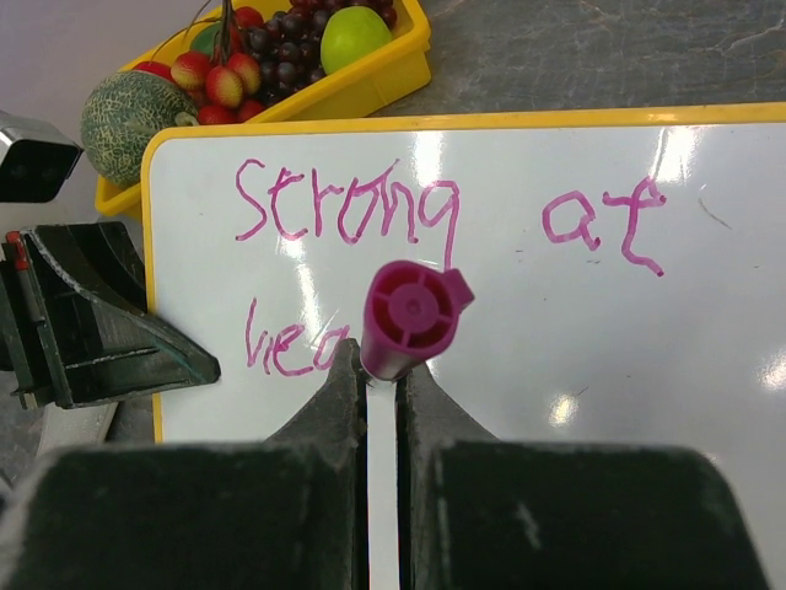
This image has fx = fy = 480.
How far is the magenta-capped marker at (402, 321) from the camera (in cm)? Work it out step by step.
True span ≈ 1.3 cm
Edge pixels: (364, 315), (455, 330)
Apparent span = √((455 − 364)² + (330 − 315)²) = 92 px
Depth = focal length × true span / apparent span = 480 × 1.3 / 92 = 6.8 cm
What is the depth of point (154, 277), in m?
0.27
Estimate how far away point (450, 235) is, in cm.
19.3
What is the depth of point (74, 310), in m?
0.26
